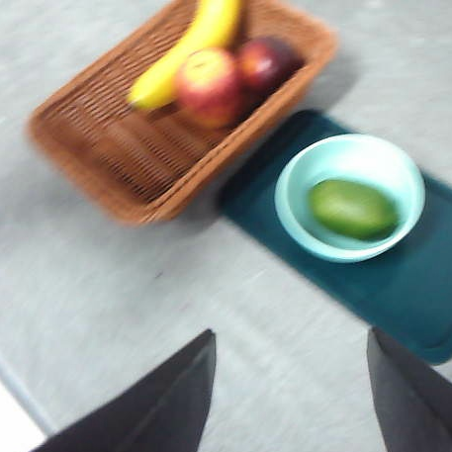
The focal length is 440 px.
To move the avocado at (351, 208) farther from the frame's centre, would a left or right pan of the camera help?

left

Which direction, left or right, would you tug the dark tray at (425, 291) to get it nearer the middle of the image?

left

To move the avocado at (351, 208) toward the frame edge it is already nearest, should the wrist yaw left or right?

left

